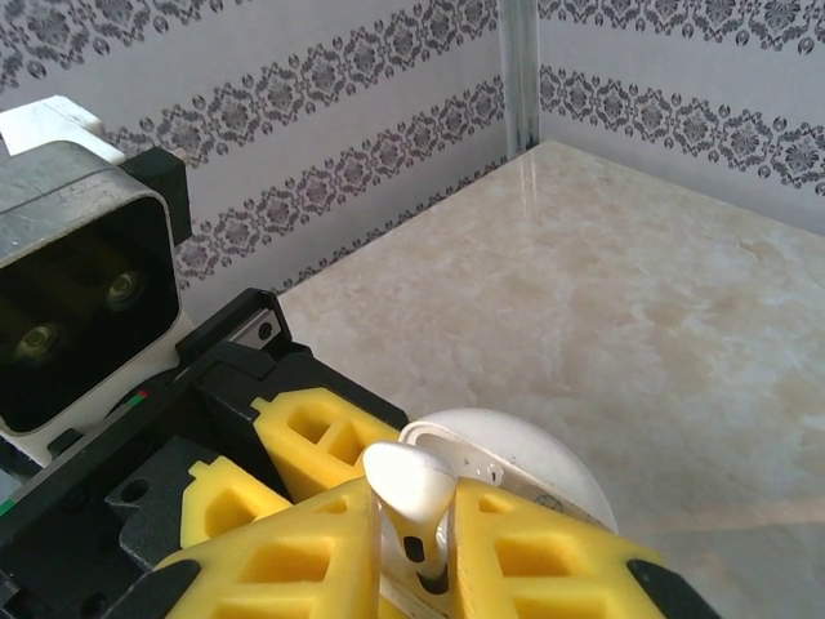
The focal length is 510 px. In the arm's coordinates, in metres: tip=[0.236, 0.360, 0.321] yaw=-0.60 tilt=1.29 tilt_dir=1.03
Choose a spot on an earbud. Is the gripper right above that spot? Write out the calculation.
Earbud: pixel (414, 482)
Spot straight below the gripper: (416, 506)
Offset right in the image: about 0.001 m
Offset up in the image: about -0.002 m
Image right, in the arm's axes = (cos(yaw), sin(yaw)) = (cos(-0.60), sin(-0.60)) = (0.825, -0.565)
Image up, in the arm's axes = (-sin(yaw), cos(yaw)) = (0.565, 0.825)
Move = offset right * image right + offset up * image up = 0.001 * (0.825, -0.565) + (-0.002) * (0.565, 0.825) = (0.000, -0.002) m
Target = tip + move = (0.236, 0.360) + (0.000, -0.002) = (0.236, 0.358) m
Length of the move = sqrt(0.000^2 + (-0.002)^2) = 0.002 m
Lined up (within 0.02 m)? 0.002 < 0.02, so yes
